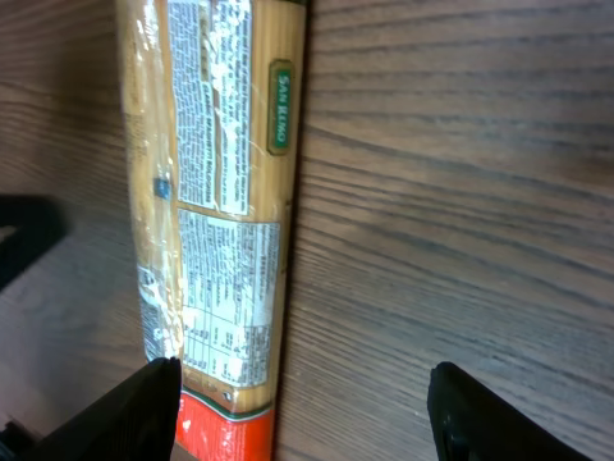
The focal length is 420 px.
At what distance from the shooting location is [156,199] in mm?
177

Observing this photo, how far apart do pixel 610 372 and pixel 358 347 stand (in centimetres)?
9.1

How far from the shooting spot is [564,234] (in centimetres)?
13.1

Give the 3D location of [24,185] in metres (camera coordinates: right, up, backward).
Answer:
(-0.205, 0.033, -0.300)

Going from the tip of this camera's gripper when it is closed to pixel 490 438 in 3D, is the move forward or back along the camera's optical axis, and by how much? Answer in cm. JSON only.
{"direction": "back", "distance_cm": 3.0}

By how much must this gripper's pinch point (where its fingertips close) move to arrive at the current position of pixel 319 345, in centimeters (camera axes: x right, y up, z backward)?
(0.6, -2.0, -10.1)

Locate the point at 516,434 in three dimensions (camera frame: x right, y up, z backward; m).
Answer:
(0.031, -0.030, -0.061)

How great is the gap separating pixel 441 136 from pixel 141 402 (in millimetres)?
120

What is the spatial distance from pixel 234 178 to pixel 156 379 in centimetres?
8.9

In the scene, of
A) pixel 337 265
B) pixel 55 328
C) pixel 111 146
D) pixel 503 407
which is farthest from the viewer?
pixel 55 328

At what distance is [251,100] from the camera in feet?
0.478

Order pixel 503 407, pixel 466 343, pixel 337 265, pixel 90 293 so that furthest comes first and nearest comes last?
pixel 90 293 > pixel 337 265 > pixel 466 343 > pixel 503 407

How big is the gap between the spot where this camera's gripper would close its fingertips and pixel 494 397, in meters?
0.040

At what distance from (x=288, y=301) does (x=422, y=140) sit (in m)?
0.097

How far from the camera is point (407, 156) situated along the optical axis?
150 millimetres

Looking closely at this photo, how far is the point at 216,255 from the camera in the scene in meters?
0.173

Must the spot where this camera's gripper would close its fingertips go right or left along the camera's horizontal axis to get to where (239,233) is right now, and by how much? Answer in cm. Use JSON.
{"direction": "left", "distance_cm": 2.6}

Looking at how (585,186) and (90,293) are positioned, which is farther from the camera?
(90,293)

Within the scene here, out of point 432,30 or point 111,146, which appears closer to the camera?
point 432,30

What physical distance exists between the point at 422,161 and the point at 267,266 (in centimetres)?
7.3

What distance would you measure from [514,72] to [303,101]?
7.6cm

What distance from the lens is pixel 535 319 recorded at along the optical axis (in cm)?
14.2

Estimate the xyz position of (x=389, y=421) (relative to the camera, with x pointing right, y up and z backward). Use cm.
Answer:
(3.7, -8.6, -18.7)

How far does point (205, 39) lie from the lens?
0.140m

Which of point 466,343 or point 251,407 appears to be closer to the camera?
point 466,343

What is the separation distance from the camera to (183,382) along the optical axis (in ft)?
0.682

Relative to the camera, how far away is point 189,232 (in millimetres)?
174
